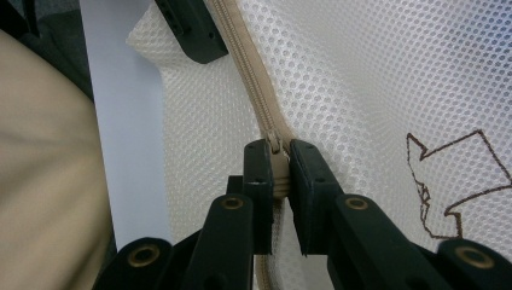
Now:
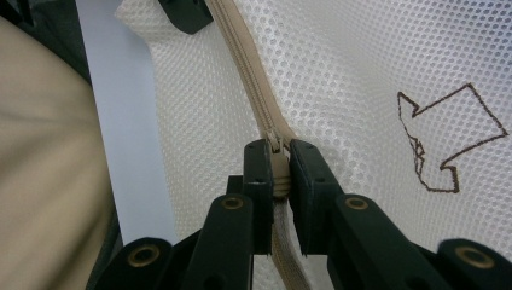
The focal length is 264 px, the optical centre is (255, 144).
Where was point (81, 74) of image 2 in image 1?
[85, 91]
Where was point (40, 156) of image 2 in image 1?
[40, 179]
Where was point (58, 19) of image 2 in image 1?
[64, 34]
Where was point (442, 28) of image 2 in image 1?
[456, 71]
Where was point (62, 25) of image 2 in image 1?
[68, 40]
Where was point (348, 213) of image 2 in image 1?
on the gripper
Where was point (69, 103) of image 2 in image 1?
[72, 123]
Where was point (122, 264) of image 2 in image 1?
on the gripper
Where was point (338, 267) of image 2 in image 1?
on the gripper
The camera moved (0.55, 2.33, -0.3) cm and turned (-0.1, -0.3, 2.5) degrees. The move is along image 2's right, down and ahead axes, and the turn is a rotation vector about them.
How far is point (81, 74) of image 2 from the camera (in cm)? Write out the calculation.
In image 1: (85, 91)
Lens distortion: small
With the camera's turn undone = (85, 91) rotated by (0.1, 0.3, -2.5) degrees = (85, 98)
Shift in y = 98 - 74 = 24 px
Pixels from centre = 98 - 144 = -46 px
Depth = (focal length * move down - pixels from centre * move ahead) / shift = (264 * 2.33 - (-46) * (-0.3)) / 24 = (615.12 - 13.8) / 24 = 601.32 / 24 = 25.1 cm
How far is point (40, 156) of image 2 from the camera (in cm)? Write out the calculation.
In image 1: (40, 179)
Lens distortion: small
With the camera's turn undone = (40, 179) rotated by (0.1, 0.3, -2.5) degrees = (44, 188)
Shift in y = 188 - 156 = 32 px
Pixels from centre = 188 - 144 = 44 px
Depth = (focal length * move down - pixels from centre * move ahead) / shift = (264 * 2.33 - 44 * (-0.3)) / 32 = (615.12 - (-13.2)) / 32 = 628.32 / 32 = 19.6 cm
